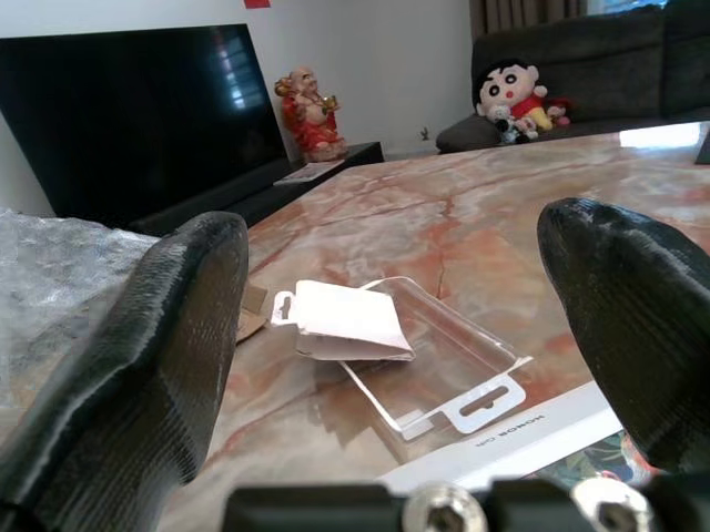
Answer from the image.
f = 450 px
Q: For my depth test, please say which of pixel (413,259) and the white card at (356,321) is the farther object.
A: pixel (413,259)
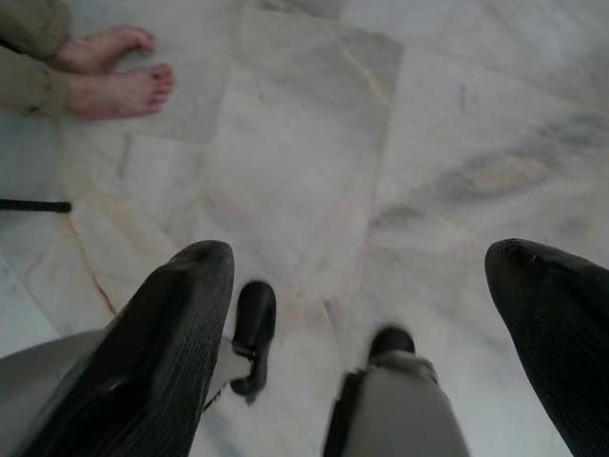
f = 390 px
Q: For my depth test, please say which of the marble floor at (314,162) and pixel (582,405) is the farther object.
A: marble floor at (314,162)
